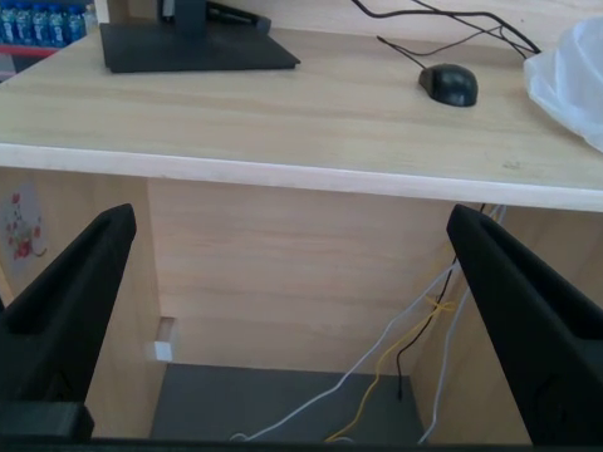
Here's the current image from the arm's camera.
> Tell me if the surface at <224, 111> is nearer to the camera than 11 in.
no
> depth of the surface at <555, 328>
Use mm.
89
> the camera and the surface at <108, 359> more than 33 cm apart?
yes
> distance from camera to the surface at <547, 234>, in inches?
29.9
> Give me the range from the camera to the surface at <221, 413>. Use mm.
1078
